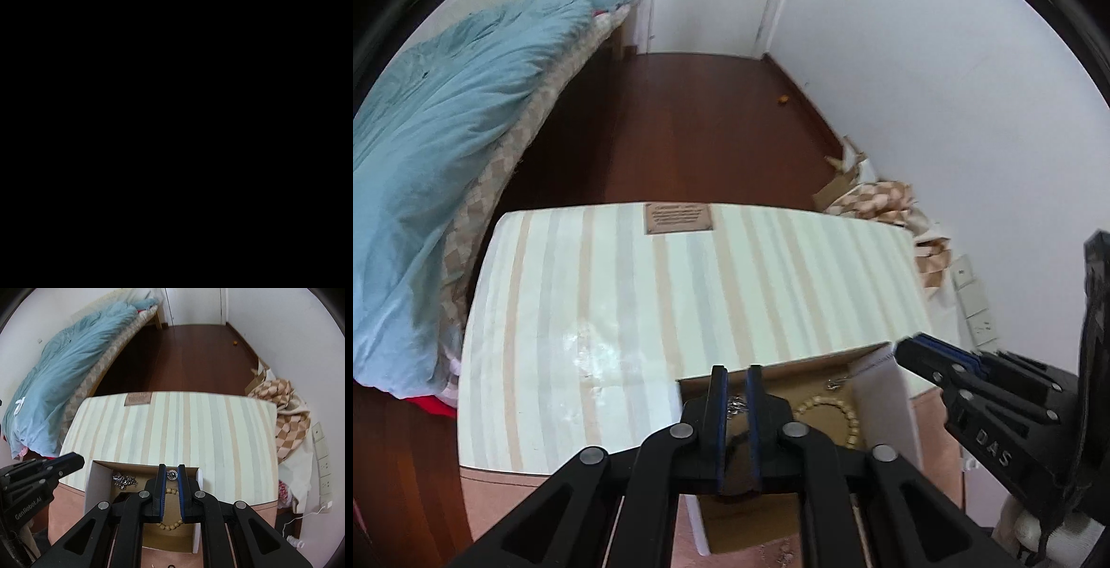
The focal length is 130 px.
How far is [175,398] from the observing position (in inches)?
12.34

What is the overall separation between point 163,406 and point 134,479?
17.6 cm

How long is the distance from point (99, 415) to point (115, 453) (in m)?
0.14

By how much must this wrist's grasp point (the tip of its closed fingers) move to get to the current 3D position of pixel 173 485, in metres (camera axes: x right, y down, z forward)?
(0.002, 0.055, 0.096)

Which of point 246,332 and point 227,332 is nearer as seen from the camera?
point 246,332

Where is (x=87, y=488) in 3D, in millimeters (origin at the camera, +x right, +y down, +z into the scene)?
(-138, 88, 174)

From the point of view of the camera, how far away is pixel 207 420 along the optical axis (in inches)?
10.79

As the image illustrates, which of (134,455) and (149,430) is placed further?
(149,430)

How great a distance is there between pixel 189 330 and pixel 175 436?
6.297ft

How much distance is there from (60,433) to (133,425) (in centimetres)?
31.2

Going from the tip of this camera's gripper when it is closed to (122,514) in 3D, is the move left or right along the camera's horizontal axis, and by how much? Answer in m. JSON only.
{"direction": "left", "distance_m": 0.026}

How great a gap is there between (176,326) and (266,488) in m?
2.31

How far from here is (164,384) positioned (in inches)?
38.67

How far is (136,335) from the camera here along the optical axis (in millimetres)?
1630

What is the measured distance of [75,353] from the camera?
38.5cm

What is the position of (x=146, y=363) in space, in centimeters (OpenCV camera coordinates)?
(-24.6, -69.8, 116.0)

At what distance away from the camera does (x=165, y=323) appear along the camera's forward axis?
5.217 feet

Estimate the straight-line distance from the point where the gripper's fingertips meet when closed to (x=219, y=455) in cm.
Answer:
14.1

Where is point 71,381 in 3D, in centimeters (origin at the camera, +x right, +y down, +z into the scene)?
(-37.6, -20.0, 36.7)

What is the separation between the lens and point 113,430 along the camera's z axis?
0.30 meters

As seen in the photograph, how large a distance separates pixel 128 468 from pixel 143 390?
0.89m

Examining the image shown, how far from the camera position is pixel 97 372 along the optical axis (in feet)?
1.67

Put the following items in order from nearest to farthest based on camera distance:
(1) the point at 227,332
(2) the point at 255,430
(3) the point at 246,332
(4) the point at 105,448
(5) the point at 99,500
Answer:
(5) the point at 99,500
(2) the point at 255,430
(4) the point at 105,448
(3) the point at 246,332
(1) the point at 227,332

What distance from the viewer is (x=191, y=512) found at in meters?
0.06

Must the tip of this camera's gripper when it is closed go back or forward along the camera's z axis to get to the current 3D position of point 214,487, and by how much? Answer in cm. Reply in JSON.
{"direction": "forward", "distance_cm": 8.6}

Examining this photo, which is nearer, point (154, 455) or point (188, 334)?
point (154, 455)

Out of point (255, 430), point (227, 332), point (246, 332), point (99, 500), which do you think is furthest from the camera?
point (227, 332)
